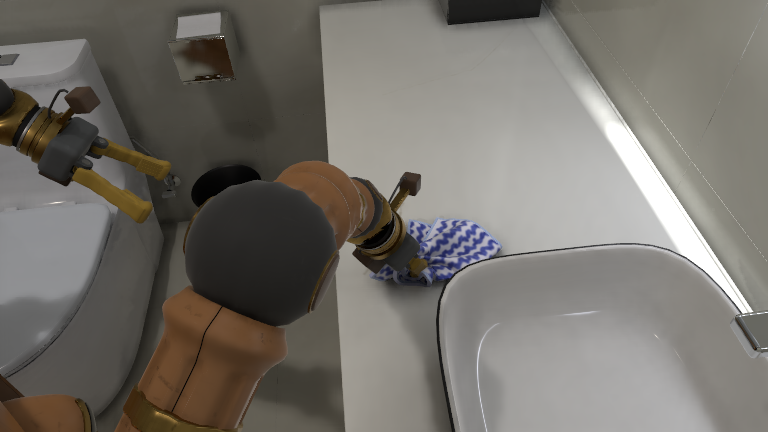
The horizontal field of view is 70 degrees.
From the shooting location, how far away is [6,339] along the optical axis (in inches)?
45.25

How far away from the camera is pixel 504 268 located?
26.80 inches

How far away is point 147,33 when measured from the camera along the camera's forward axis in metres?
1.44

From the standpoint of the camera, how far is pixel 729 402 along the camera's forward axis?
2.021 ft

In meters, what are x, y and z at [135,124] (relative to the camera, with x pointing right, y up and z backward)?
(-0.743, 0.274, -1.643)

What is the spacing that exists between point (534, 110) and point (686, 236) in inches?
14.98

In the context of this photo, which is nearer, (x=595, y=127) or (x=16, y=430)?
(x=16, y=430)

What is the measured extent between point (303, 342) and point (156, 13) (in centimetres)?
97.5

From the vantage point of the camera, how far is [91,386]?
1389 mm

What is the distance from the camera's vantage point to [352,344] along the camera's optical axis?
2.469ft

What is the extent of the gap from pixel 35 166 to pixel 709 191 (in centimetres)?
153.6

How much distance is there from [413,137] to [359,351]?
0.46 metres

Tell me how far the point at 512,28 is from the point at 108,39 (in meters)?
1.04

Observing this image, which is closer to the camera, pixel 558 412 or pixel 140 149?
pixel 558 412

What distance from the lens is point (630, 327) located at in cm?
71.8

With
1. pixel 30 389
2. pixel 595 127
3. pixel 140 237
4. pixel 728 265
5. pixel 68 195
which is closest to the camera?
pixel 728 265

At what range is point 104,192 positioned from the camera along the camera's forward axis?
2.177 feet

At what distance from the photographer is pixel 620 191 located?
93.4cm

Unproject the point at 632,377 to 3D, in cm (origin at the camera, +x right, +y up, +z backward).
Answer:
(30.7, -19.9, -67.8)

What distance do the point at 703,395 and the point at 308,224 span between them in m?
0.57

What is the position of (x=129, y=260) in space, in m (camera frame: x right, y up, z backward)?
(-0.715, -0.125, -1.543)

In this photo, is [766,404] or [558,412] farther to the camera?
[558,412]

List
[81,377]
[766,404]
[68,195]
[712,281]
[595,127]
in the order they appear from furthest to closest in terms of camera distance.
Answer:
[68,195] → [81,377] → [595,127] → [712,281] → [766,404]
